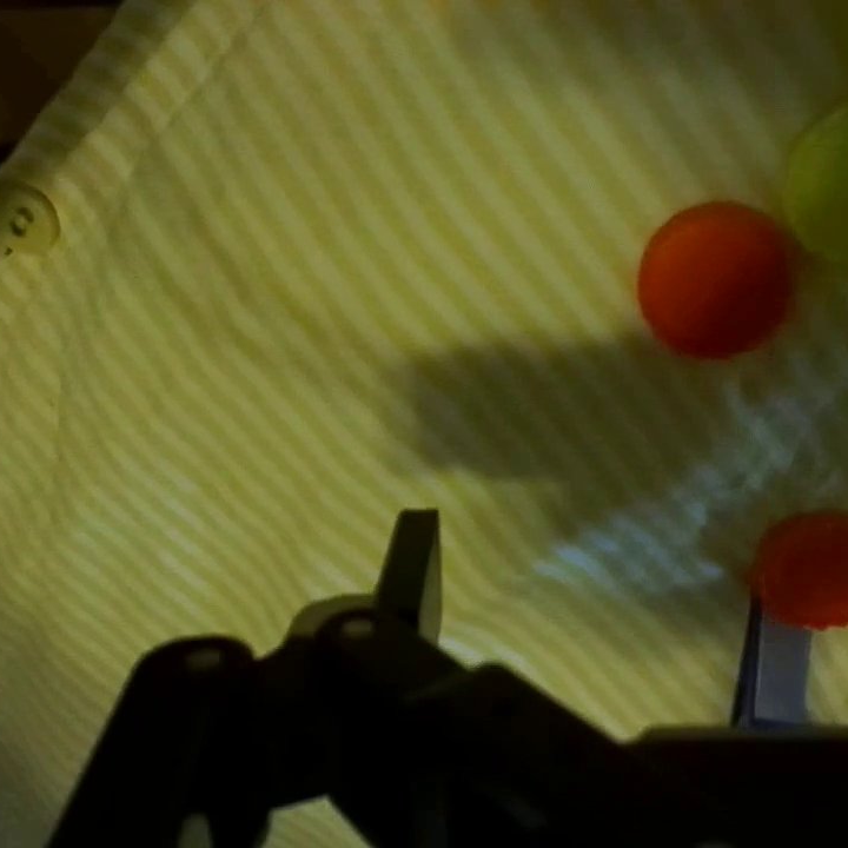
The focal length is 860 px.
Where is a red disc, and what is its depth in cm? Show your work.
Location: (713, 278)
Edge pixels: (714, 203), (714, 358)
Span in pixels = 358 - 203 = 155 px
Physical span ~ 3.2 cm
Distance = focal length * physical span / span in pixels = 860 * 3.2 / 155 = 17.8 cm
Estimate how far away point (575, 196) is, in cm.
17.8
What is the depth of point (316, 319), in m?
0.201
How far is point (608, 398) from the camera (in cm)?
19.9
